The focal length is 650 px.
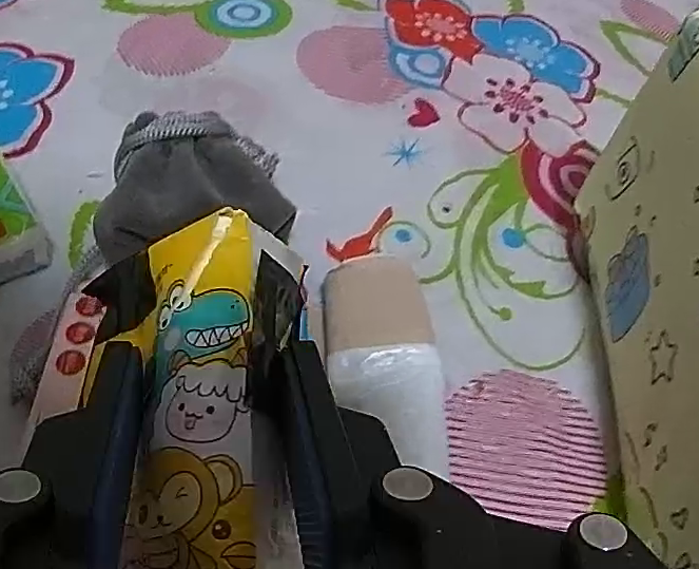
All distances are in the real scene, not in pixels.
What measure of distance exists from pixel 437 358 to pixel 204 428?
0.099 metres

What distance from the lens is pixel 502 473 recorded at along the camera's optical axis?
0.582 feet

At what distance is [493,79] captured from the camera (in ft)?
0.959

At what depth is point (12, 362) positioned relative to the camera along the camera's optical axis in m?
0.174

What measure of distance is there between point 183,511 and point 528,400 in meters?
0.124

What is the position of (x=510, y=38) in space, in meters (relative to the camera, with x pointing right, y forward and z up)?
(0.090, 0.322, 0.126)

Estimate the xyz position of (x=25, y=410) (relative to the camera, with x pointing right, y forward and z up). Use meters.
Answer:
(-0.089, 0.166, -0.038)

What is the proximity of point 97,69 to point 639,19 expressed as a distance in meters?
0.327

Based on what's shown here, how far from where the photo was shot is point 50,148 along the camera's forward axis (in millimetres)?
230

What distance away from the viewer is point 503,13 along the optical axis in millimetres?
338

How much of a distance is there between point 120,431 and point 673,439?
130mm

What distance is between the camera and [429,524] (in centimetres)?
7.8

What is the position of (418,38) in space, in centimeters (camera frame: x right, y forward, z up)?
(3.8, 30.7, 12.0)

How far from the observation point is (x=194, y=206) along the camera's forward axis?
17.7cm

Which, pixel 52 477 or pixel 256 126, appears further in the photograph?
pixel 256 126

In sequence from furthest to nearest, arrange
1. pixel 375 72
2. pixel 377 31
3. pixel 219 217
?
1. pixel 377 31
2. pixel 375 72
3. pixel 219 217

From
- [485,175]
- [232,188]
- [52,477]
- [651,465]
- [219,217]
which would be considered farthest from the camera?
[485,175]

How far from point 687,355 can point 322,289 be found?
0.112m

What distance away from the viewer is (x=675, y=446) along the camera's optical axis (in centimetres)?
14.6

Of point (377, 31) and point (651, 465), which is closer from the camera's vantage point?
point (651, 465)

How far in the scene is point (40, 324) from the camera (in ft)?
0.601

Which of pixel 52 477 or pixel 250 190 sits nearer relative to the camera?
pixel 52 477
